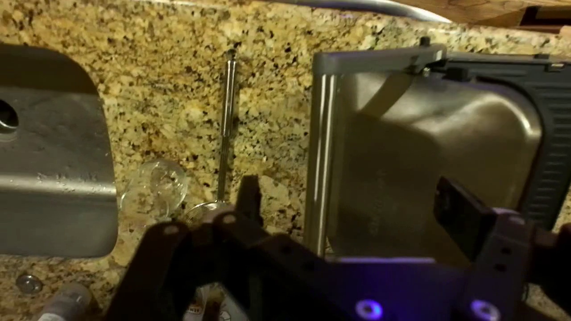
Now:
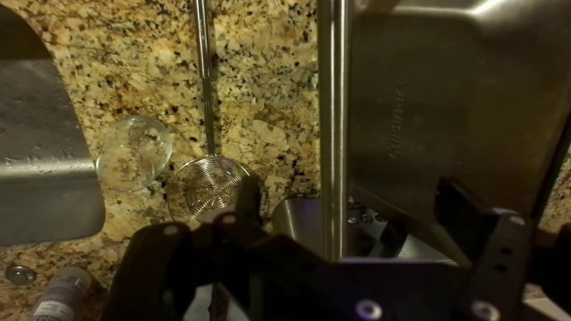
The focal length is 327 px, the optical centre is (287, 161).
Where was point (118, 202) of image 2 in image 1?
[130, 230]
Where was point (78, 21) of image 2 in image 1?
[129, 79]
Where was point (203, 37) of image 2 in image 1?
[229, 103]
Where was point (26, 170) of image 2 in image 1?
[52, 186]
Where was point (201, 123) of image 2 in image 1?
[216, 172]
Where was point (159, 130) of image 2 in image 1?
[178, 173]
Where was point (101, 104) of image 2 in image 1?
[133, 145]
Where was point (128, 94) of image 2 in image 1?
[157, 140]
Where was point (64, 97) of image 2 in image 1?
[100, 128]
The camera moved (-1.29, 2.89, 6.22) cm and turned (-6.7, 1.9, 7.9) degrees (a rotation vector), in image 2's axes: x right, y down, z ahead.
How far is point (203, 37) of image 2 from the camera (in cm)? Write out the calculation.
In image 1: (229, 103)
Lens distortion: small
Corrected for the turn = (229, 103) rotated by (6.7, -1.9, -7.9) degrees = (206, 72)
Parallax in y = 72 - 37 = 35 px
Pixels from centre = 72 - 161 = -89 px
Depth = (focal length * move down - pixels from centre * move ahead) / parallax = (327 * 2.89 - (-89) * 6.22) / 35 = (945.03 - (-553.58)) / 35 = 1498.61 / 35 = 42.8 cm
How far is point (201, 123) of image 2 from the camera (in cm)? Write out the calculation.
In image 1: (216, 172)
Lens distortion: small
Corrected for the turn = (216, 172) rotated by (6.7, -1.9, -7.9) degrees = (204, 144)
Parallax in y = 144 - 123 = 21 px
Pixels from centre = 144 - 161 = -17 px
Depth = (focal length * move down - pixels from centre * move ahead) / parallax = (327 * 2.89 - (-17) * 6.22) / 21 = (945.03 - (-105.74)) / 21 = 1050.77 / 21 = 50.0 cm
